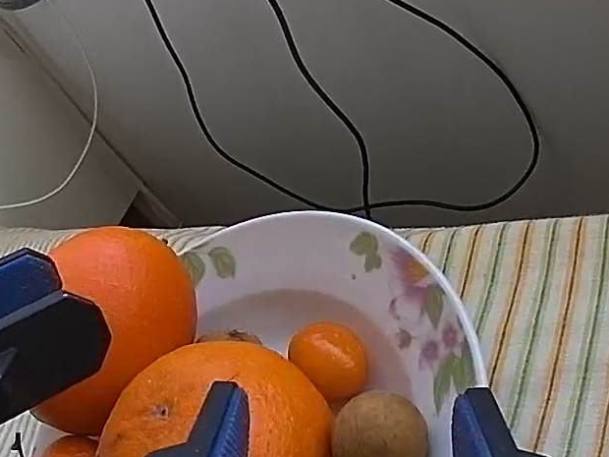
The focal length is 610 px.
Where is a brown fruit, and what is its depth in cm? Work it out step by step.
Location: (381, 432)
Endpoints: (332, 439), (428, 439)
Apparent size = 428 − 332 = 96 px
True size ≈ 2.4 cm
Distance = focal length × true size / apparent size = 610 × 2.4 / 96 = 15.2 cm
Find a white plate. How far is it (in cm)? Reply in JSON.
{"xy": [278, 272], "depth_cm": 22.2}
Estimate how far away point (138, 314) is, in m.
0.18
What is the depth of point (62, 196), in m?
0.55
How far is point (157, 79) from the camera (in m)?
0.44
